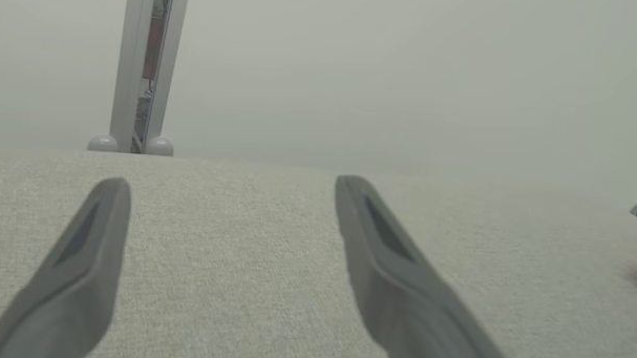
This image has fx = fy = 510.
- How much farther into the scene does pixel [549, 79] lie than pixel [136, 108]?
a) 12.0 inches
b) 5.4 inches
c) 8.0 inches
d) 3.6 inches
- c) 8.0 inches
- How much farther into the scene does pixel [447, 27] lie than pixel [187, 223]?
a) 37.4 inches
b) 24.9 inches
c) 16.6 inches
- c) 16.6 inches
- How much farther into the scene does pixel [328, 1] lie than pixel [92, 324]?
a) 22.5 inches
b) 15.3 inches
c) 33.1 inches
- a) 22.5 inches
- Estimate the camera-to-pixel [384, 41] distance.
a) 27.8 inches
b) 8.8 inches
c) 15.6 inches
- a) 27.8 inches
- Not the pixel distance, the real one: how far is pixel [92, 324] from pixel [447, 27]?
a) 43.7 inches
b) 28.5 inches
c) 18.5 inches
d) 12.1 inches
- b) 28.5 inches
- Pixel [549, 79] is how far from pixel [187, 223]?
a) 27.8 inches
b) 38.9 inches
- a) 27.8 inches
